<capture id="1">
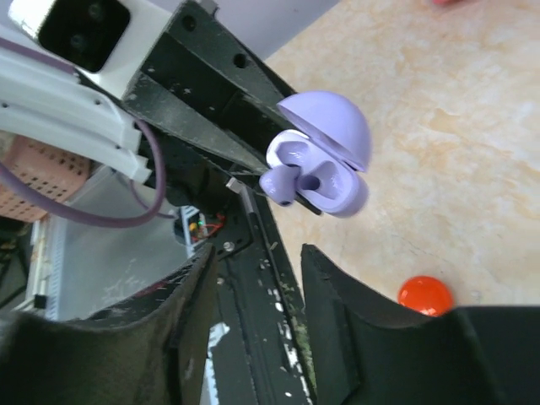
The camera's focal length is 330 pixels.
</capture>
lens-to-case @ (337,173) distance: 13 centimeters.
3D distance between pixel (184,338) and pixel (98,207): 73 centimeters.
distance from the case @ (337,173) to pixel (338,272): 4 centimeters.
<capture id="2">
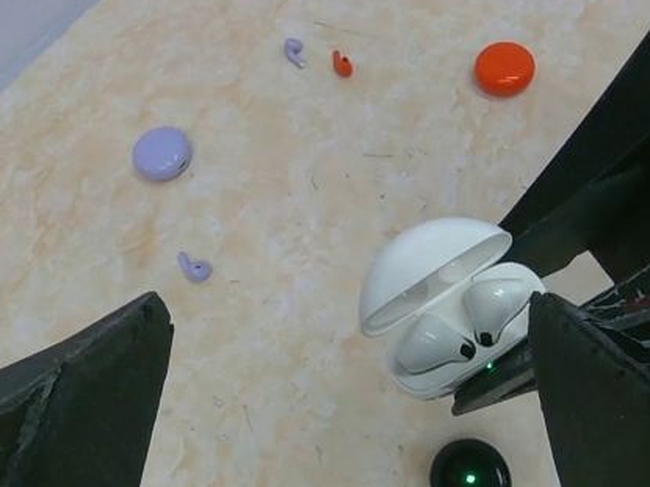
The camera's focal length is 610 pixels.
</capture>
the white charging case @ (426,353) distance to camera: 16 centimeters.
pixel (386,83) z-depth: 53 centimeters.
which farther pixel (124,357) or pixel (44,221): Pixel (44,221).
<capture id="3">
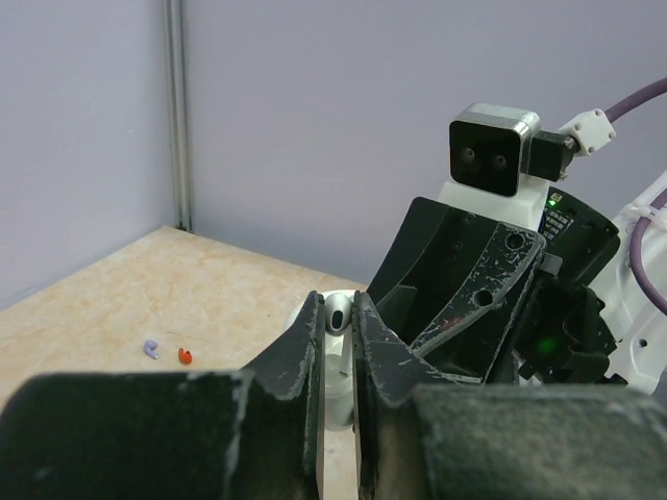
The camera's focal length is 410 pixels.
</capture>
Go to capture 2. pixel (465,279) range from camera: 16 centimeters.
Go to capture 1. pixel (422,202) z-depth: 37 centimeters.
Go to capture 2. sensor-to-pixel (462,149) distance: 49 centimeters.
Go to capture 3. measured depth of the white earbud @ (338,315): 12 centimeters.
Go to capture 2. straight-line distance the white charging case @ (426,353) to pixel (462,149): 36 centimeters.
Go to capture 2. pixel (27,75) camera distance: 62 centimeters.
